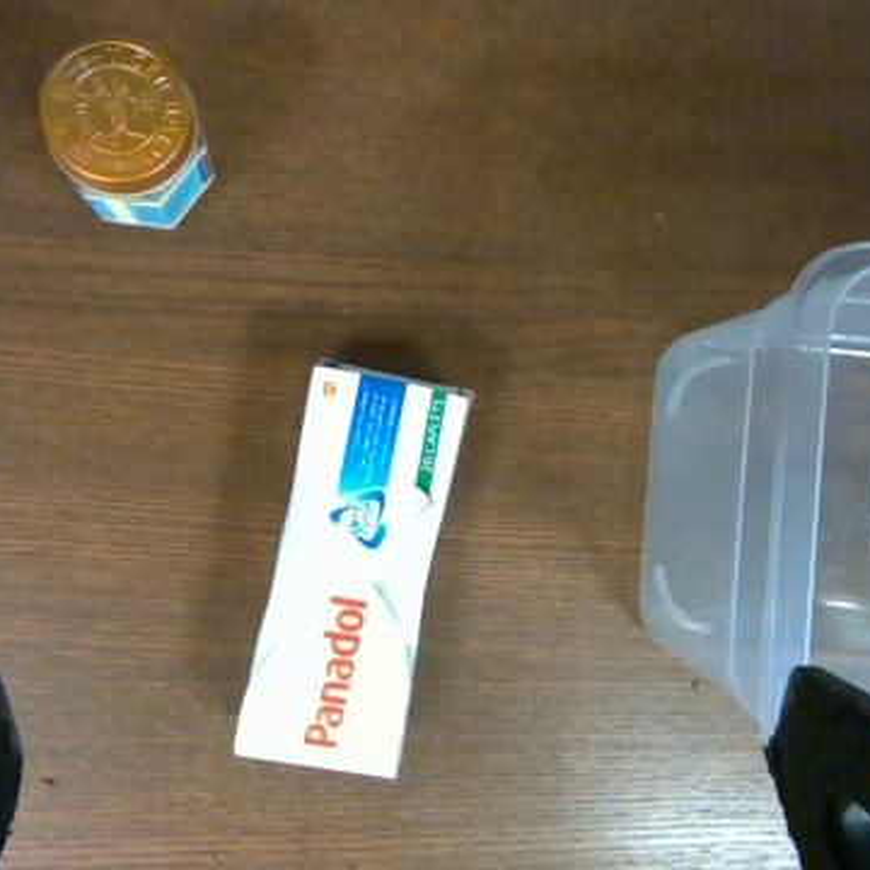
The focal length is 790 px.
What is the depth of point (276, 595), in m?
0.234
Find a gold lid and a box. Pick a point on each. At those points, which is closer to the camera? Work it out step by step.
Gold lid: at (119, 117), depth ≈ 20.6 cm
Box: at (329, 692), depth ≈ 23.5 cm
Compare the depths: 20.6 < 23.5
Answer: gold lid
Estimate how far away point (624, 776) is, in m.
0.280
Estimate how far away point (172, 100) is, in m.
0.208
